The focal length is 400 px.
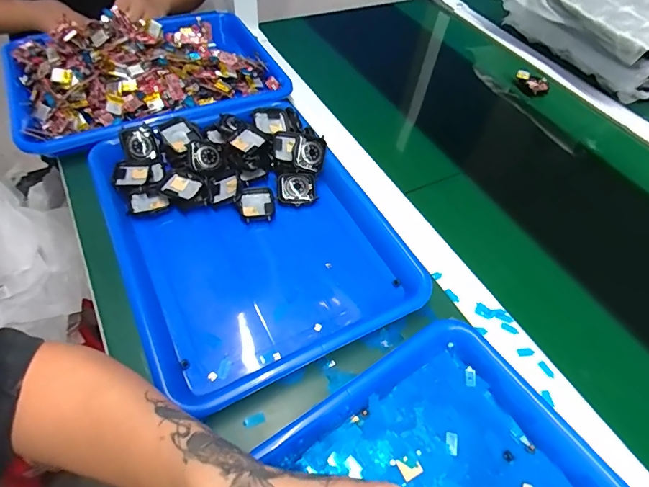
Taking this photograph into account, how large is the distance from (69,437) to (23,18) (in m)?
0.85

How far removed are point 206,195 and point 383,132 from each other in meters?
0.73

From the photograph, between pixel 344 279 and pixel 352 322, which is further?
pixel 344 279

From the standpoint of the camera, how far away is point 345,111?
1004 millimetres

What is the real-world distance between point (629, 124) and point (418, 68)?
0.46 meters

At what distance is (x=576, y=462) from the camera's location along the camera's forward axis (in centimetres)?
29.9

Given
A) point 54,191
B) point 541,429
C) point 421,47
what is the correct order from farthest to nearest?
point 421,47
point 54,191
point 541,429

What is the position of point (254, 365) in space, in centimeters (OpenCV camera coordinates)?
(-5.9, 10.2, 33.9)

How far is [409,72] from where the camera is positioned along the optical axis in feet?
3.08

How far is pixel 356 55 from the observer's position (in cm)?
88.1

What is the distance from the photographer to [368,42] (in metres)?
0.86

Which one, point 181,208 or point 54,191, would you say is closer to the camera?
point 181,208

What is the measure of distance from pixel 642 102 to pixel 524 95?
18.4 centimetres

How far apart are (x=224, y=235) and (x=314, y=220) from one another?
9.7 centimetres

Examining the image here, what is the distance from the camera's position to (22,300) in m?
0.55

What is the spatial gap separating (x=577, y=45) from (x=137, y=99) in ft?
2.23

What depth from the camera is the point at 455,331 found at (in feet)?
1.13

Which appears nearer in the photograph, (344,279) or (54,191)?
(344,279)

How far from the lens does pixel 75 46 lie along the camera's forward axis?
525 millimetres

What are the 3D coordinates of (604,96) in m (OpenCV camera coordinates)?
(0.446, -0.233, 0.643)

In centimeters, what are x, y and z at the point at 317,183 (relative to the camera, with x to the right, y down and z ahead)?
(-0.8, -6.7, 45.3)

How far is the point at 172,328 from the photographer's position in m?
0.36

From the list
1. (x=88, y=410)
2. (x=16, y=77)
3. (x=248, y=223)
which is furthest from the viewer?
(x=16, y=77)
